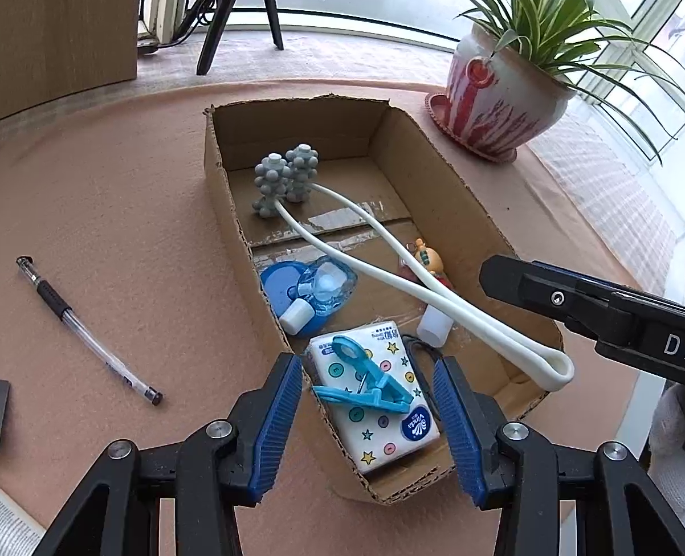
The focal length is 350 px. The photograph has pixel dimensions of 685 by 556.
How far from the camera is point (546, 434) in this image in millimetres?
231

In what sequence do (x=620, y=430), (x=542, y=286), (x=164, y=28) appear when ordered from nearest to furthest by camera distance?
(x=542, y=286) < (x=620, y=430) < (x=164, y=28)

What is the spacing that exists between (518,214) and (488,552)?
0.351 metres

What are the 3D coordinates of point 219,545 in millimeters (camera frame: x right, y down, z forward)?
(-22, 46, 45)

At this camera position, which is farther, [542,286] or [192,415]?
[192,415]

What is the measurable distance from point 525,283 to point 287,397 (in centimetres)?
10.0

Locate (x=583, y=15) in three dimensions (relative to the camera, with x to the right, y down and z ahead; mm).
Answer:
(215, -241, 194)

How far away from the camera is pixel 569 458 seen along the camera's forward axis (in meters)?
0.065

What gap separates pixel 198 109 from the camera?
0.970 feet

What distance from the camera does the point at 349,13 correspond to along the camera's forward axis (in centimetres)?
51.2

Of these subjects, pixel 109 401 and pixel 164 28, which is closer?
pixel 109 401

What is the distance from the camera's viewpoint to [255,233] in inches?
9.34

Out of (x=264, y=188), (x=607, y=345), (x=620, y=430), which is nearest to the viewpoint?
(x=607, y=345)

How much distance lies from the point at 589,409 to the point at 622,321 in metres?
0.263

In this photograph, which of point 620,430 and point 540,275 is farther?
point 620,430

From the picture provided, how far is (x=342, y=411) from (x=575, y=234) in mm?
418

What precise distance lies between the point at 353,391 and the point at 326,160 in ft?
0.688

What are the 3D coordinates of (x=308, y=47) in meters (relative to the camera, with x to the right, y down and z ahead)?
(-0.058, -0.346, 0.445)

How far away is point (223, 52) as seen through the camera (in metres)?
0.376

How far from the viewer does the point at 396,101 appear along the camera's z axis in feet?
1.376

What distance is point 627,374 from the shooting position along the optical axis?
0.297 metres

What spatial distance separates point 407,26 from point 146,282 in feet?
2.329

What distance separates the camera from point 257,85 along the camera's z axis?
1.117ft
